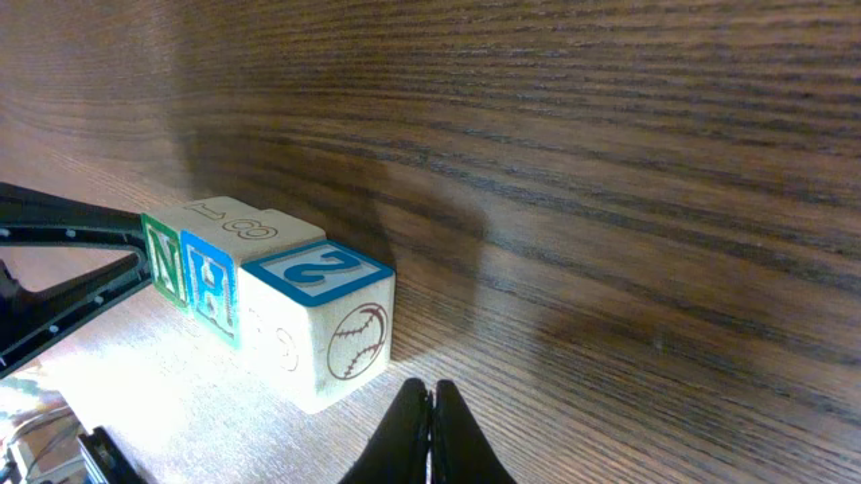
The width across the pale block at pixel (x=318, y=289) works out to 1.5 inches.
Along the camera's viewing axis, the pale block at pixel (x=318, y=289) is 4.0 inches out.
